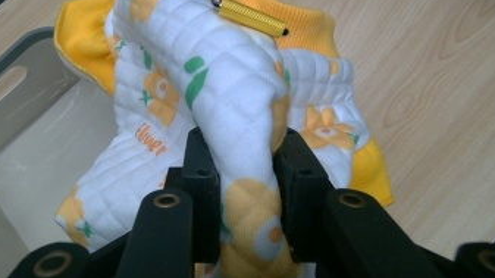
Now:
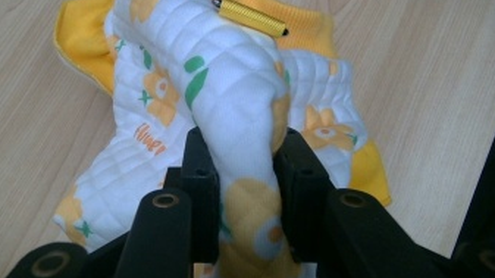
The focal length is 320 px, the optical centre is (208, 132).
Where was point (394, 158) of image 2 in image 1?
[483, 143]
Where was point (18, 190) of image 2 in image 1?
hidden
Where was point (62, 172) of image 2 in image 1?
hidden
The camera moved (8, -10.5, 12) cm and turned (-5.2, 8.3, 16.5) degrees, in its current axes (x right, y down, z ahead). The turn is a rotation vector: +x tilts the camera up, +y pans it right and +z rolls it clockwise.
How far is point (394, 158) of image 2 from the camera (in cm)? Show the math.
Same point in image 1: (483, 143)
Lens distortion: small
Corrected for the turn = (483, 143) rotated by (5.2, -8.3, -16.5) degrees = (403, 49)
Disparity in y = 49 − 158 = -109 px
Pixels from centre = 49 − 132 = -83 px
Depth = (focal length × move down − pixels from centre × move ahead) / disparity = (320 × (-10.5) − (-83) × 12) / (-109) = (-3360 − (-996)) / (-109) = -2364 / (-109) = 21.7 cm
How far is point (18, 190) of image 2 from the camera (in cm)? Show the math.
Same point in image 1: hidden, so can't triangulate
Depth by eye ≈ 22.2 cm
